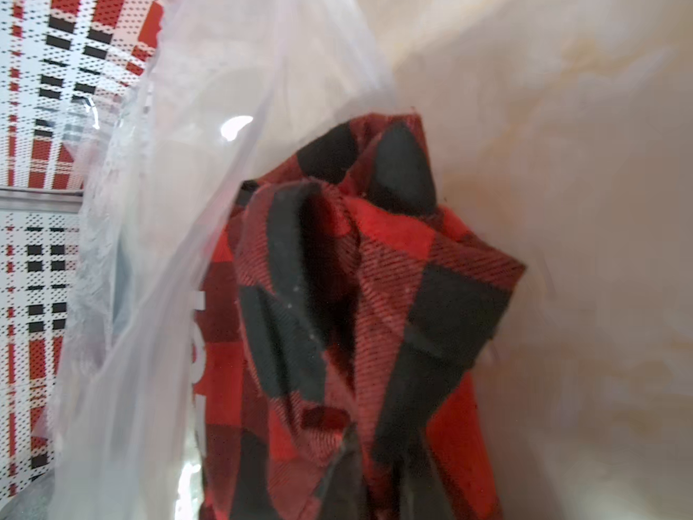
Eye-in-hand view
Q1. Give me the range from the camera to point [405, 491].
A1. Around 0.070 m.

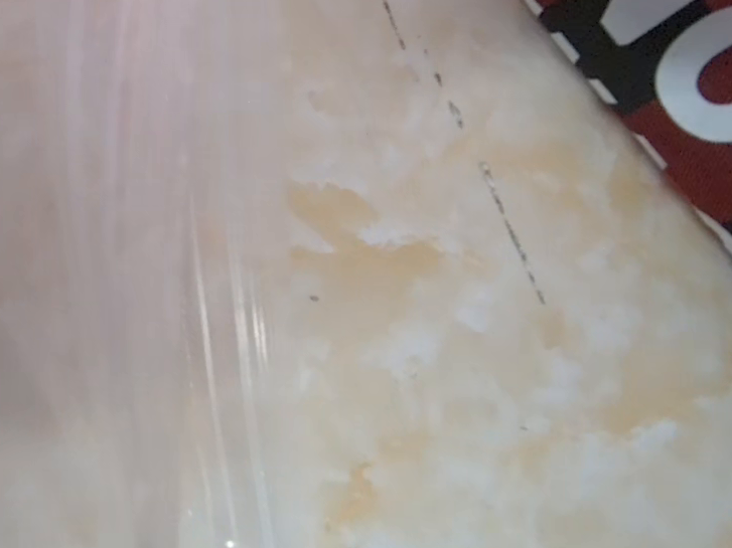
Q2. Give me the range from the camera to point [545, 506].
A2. Around 0.215 m.

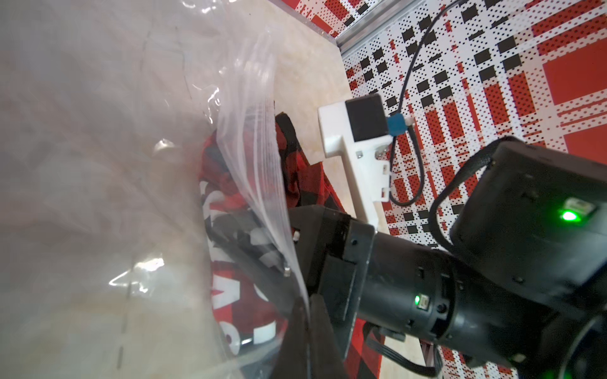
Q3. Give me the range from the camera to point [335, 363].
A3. Around 0.060 m.

